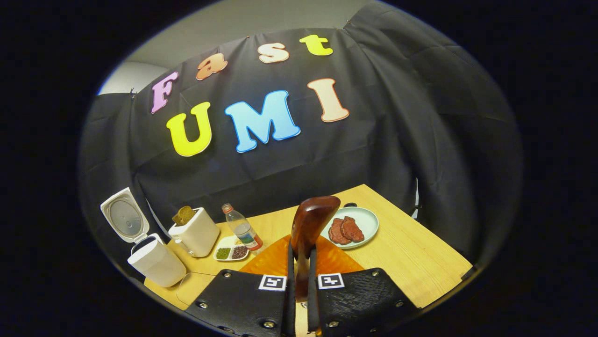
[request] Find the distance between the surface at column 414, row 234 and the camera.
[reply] 28.5 cm
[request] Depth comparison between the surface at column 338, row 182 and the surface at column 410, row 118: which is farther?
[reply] the surface at column 338, row 182
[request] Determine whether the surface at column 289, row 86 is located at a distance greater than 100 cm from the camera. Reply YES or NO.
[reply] NO
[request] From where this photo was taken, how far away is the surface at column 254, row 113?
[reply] 68.5 cm
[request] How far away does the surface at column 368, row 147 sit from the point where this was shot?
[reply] 75.1 cm
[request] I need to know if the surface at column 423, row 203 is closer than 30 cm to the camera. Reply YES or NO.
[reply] NO
